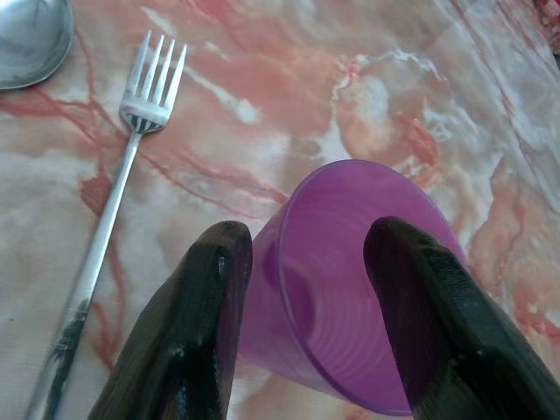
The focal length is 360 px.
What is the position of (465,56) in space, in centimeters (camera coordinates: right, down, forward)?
(20.4, -17.1, 39.8)

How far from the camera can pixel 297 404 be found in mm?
160

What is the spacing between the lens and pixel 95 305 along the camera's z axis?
13.7cm

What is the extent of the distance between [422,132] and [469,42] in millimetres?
216

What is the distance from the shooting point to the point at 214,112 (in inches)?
7.91

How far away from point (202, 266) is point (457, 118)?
329 mm

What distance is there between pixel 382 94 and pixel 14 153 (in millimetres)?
248

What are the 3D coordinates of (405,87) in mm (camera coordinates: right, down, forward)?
(106, -105, 309)

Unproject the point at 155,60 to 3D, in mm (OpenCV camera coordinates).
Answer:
(-71, -81, 194)

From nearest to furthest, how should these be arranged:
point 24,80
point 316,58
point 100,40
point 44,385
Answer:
point 44,385 < point 24,80 < point 100,40 < point 316,58

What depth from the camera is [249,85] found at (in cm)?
22.2

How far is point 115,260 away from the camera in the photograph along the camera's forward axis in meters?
0.147

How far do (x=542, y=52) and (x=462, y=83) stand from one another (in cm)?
30.5

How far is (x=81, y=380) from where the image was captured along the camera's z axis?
12.6cm

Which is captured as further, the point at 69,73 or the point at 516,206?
the point at 516,206

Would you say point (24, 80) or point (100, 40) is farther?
point (100, 40)

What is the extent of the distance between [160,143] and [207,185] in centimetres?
3.1

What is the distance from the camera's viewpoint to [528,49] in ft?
1.719

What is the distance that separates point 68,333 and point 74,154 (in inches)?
2.99

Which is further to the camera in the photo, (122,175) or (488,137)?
(488,137)

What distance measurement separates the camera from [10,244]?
132mm

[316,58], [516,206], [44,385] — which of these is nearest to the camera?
[44,385]

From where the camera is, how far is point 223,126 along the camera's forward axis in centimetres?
20.0
